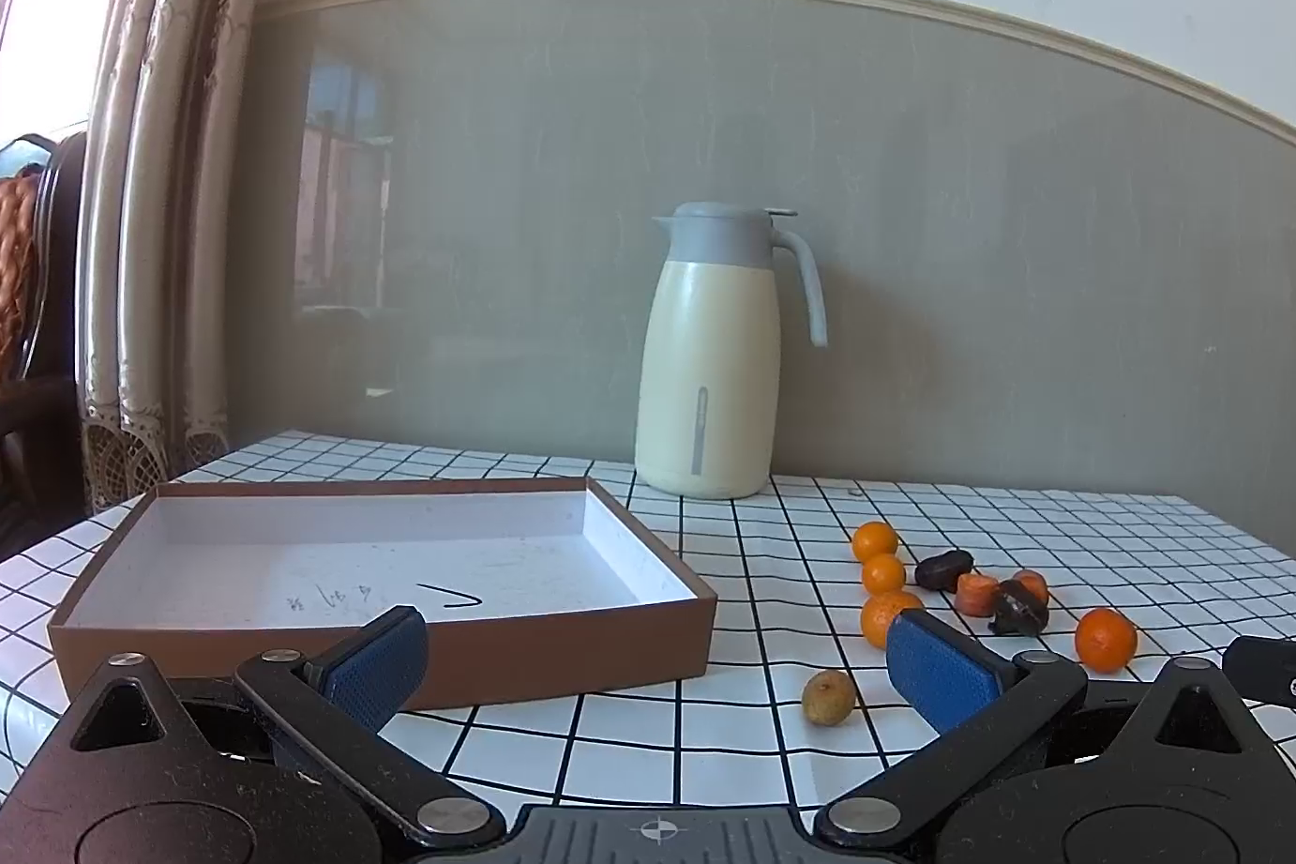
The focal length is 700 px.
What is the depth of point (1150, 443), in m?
0.76
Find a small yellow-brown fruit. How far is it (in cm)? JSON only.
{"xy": [827, 697], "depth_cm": 30.8}
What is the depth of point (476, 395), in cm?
78.2
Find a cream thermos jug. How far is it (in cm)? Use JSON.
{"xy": [713, 358], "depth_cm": 62.8}
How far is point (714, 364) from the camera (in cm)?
62.9
